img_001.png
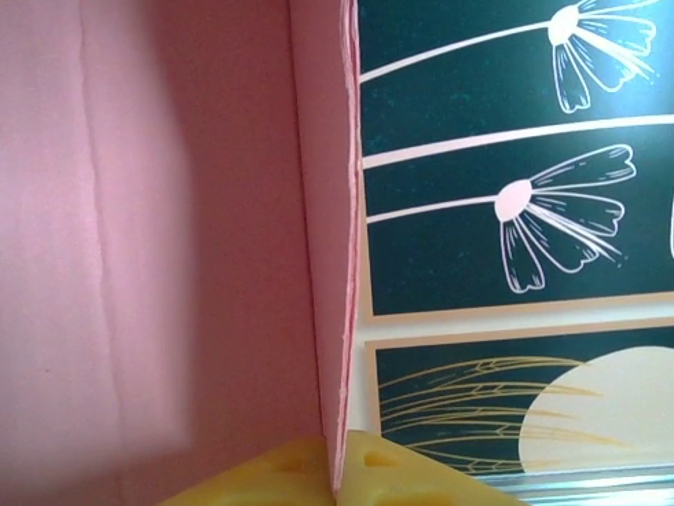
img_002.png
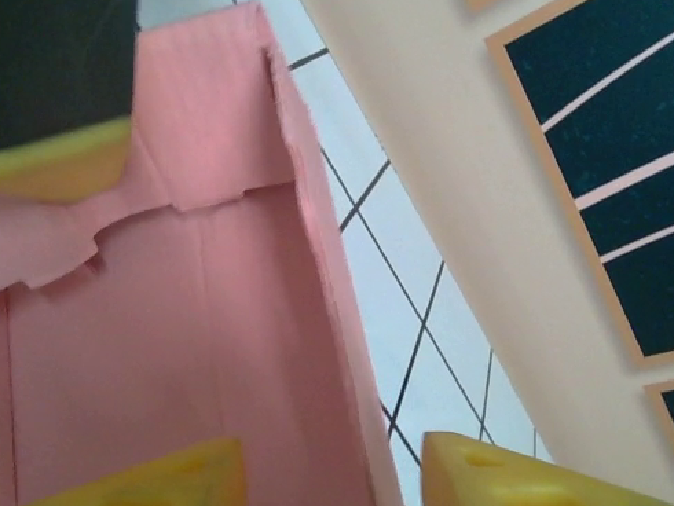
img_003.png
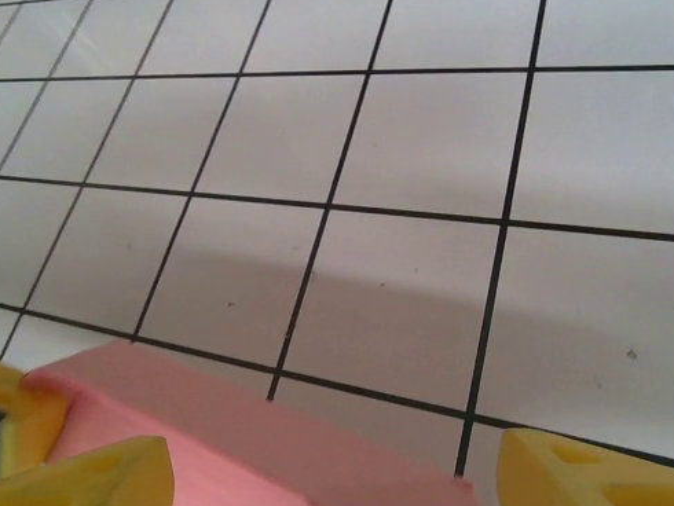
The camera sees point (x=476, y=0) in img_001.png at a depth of 424 mm.
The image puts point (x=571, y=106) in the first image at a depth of 463 mm.
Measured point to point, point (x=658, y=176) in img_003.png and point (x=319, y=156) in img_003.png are 183 mm apart.
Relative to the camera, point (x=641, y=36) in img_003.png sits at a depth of 305 mm.
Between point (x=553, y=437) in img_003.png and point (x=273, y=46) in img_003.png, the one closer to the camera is point (x=553, y=437) in img_003.png.
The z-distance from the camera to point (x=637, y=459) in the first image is 665 mm.
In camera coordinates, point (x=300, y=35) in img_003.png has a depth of 391 mm.
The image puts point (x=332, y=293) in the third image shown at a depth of 296 mm.
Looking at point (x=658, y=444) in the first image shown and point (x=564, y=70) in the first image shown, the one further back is point (x=658, y=444) in the first image shown.
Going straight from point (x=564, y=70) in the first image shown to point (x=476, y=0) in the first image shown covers 94 mm.
